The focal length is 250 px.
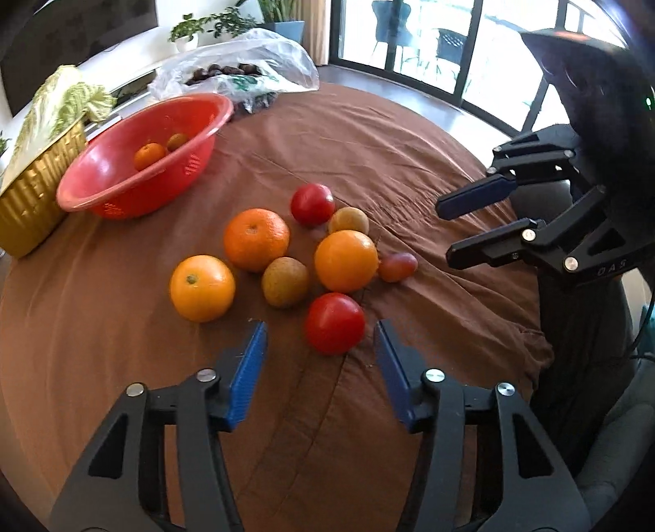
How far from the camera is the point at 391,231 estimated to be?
0.179m

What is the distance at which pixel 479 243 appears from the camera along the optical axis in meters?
0.112

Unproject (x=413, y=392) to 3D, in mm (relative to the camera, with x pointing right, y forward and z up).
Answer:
(30, 70, -42)

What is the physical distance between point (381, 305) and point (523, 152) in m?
0.149

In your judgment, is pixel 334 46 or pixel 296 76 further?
pixel 334 46

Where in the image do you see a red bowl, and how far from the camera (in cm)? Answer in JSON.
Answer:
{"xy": [123, 192], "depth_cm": 13.8}

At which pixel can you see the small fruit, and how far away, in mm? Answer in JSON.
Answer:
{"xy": [397, 267], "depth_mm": 149}

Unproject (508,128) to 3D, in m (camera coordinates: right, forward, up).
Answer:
(1.535, 1.405, 1.094)

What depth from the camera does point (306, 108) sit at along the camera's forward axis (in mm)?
308

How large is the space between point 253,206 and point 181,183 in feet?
0.220

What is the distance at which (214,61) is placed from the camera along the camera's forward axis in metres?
0.294

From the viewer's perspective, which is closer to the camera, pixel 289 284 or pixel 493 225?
pixel 289 284

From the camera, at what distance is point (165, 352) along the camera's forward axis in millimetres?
123

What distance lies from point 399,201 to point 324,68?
8.763ft

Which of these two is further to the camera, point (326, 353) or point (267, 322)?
point (267, 322)

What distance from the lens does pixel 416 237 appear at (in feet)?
0.579

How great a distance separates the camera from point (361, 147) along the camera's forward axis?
247 mm

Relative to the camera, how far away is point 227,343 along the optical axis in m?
0.131

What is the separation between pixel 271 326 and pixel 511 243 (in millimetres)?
138
